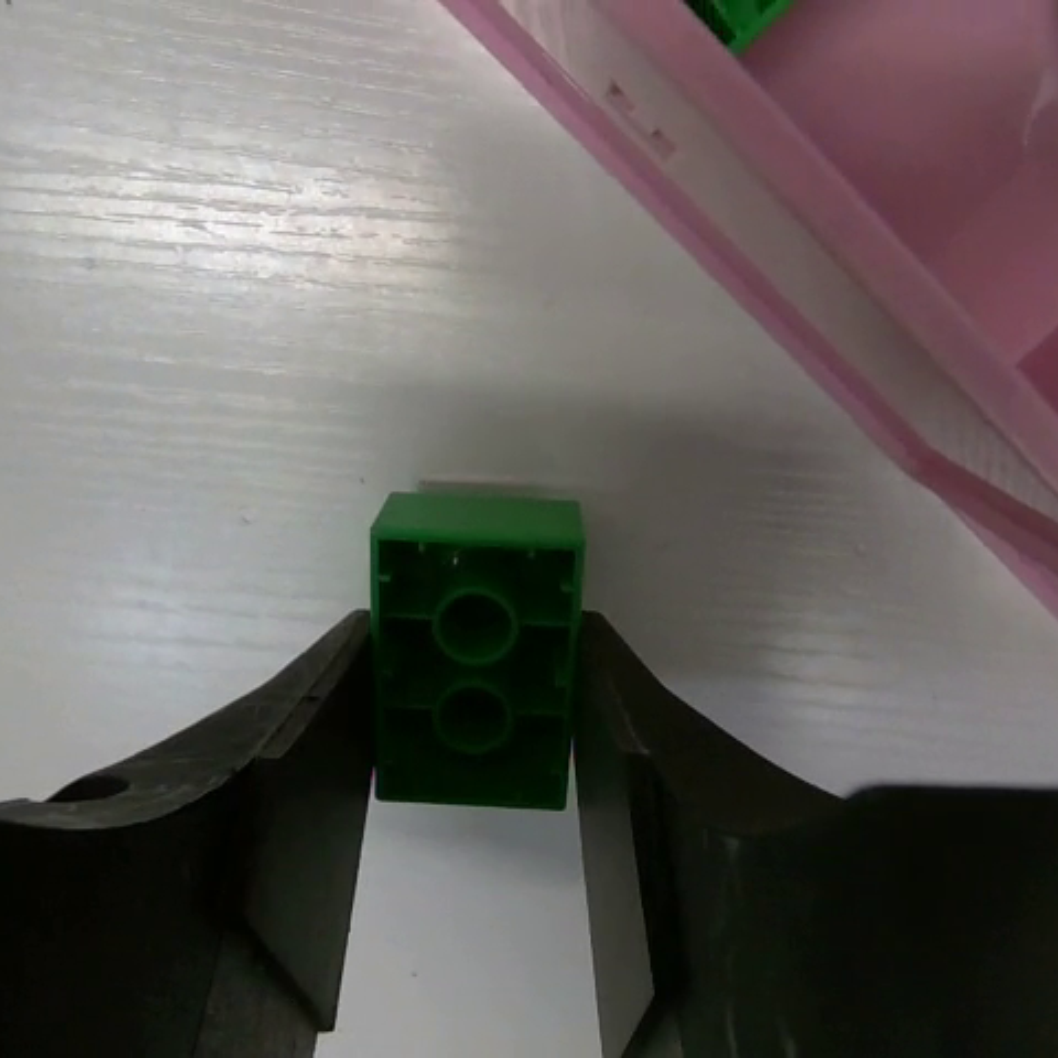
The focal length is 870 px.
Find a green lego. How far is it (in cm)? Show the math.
Location: (477, 574)
Edge pixels: (465, 802), (479, 496)
Size in pixels = √((479 - 465)² + (802 - 496)²) = 306 px
Physical size ≈ 4.9 cm
Depth = focal length × physical size / size in pixels = 870 × 4.9 / 306 = 13.9 cm
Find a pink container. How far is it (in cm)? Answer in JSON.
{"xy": [909, 181], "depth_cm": 13.1}
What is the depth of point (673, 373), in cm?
14.4
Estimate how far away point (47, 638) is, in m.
0.161
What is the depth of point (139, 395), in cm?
14.6
